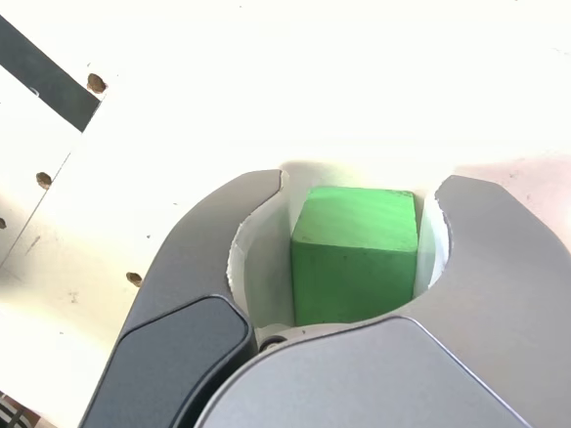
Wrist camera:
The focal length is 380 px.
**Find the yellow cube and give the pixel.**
yellow cube not found

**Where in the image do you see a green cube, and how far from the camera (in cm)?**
<355, 269>, 11.4cm

